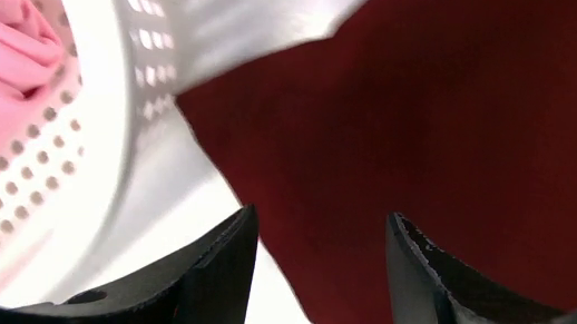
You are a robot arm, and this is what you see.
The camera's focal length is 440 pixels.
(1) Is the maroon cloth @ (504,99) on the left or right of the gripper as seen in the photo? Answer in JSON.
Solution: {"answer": "right"}
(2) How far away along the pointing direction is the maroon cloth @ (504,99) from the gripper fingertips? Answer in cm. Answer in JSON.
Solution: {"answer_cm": 5}
